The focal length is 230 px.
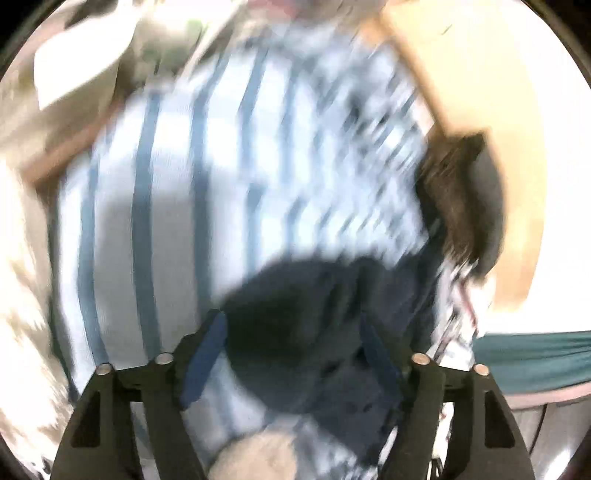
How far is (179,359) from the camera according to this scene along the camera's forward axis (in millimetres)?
69

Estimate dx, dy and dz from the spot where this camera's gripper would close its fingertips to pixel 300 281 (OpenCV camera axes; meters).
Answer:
(0.006, -0.008, 0.057)

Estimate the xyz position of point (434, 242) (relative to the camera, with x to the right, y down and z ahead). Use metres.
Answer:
(0.289, -0.014, 0.402)

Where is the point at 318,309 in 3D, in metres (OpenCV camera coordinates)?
(0.023, 0.054, 0.198)

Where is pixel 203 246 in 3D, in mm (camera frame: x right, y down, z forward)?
(-56, -2, 135)

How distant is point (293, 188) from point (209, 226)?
8.2 cm

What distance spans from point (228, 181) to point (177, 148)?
0.142ft

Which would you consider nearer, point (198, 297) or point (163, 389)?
point (163, 389)

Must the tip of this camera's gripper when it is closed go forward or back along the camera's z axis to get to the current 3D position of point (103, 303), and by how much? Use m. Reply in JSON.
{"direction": "back", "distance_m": 0.041}

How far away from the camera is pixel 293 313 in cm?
18.0

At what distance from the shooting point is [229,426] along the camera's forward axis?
13.1 centimetres

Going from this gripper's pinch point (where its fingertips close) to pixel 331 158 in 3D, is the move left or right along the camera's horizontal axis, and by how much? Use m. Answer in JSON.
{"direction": "right", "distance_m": 0.039}

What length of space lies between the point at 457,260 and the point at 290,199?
16.43 inches

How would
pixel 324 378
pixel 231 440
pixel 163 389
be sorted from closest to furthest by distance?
pixel 163 389, pixel 231 440, pixel 324 378

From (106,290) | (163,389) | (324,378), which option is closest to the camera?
(163,389)

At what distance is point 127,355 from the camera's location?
0.095 meters

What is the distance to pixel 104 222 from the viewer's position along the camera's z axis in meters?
0.093

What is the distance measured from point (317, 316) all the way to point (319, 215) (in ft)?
0.303

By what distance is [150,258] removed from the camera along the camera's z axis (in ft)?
0.368

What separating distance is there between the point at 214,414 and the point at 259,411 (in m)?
0.041

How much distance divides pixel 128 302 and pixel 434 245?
0.494m

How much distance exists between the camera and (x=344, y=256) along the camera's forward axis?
0.228 meters

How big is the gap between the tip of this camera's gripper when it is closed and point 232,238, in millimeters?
61

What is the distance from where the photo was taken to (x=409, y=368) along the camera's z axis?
66 millimetres

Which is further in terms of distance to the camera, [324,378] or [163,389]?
[324,378]

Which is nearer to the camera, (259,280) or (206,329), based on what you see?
(206,329)

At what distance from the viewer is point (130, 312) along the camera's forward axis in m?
0.101
